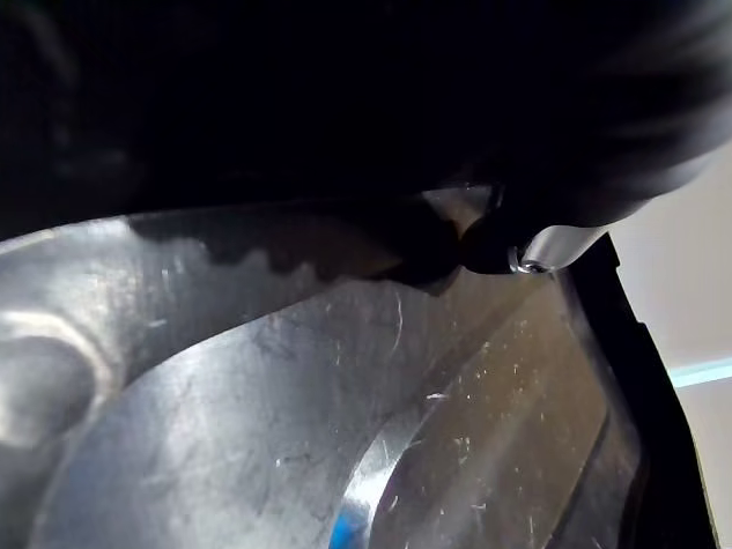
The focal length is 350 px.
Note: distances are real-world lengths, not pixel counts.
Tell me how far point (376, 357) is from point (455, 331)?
0.03 metres

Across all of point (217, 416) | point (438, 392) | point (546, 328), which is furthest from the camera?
point (546, 328)

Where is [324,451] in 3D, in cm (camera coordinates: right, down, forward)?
(-0.9, 3.7, 7.2)

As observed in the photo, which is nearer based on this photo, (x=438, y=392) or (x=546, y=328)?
(x=438, y=392)

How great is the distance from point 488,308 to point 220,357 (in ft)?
0.29

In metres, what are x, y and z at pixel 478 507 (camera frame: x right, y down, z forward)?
(0.035, 0.073, 0.107)

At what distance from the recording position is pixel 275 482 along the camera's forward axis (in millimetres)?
64

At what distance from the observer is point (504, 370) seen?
12.1cm

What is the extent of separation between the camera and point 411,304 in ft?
0.31

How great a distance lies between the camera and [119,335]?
0.05m

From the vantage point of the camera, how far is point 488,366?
0.12 metres

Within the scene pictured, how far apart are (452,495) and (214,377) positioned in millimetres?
75

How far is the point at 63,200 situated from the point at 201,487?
4.9 centimetres

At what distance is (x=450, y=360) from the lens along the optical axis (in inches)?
4.00

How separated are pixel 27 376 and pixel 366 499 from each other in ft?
0.21

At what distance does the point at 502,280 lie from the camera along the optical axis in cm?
12.7

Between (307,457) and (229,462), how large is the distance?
1.6 cm

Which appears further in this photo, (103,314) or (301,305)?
(301,305)

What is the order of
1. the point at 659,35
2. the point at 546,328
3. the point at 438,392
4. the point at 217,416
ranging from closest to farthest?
the point at 659,35
the point at 217,416
the point at 438,392
the point at 546,328

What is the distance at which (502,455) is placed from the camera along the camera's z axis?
11.5 cm

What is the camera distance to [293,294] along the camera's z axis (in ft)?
0.24

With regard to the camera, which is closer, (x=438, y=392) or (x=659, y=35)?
(x=659, y=35)

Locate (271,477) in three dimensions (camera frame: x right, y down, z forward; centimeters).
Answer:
(-1.8, 3.8, 6.4)
